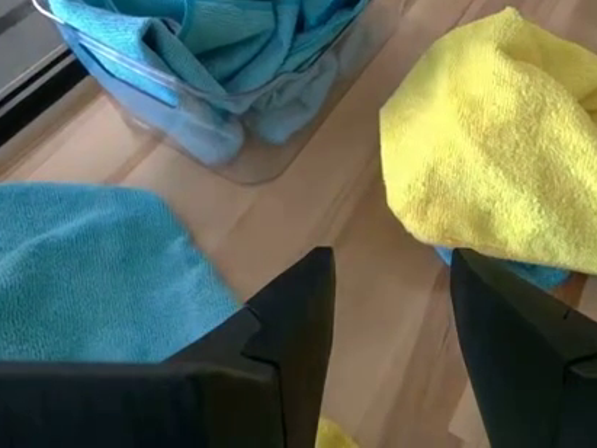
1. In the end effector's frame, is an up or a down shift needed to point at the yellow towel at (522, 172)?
Down
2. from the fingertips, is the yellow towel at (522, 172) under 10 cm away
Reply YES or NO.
NO
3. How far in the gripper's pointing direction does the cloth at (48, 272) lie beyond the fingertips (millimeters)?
136 mm
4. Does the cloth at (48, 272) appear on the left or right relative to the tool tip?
Left
